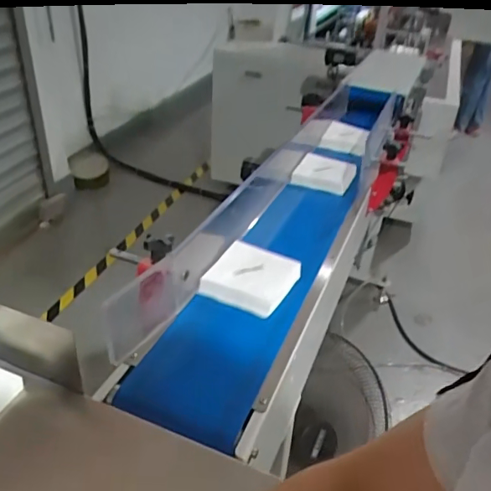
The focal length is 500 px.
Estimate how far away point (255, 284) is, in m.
0.75
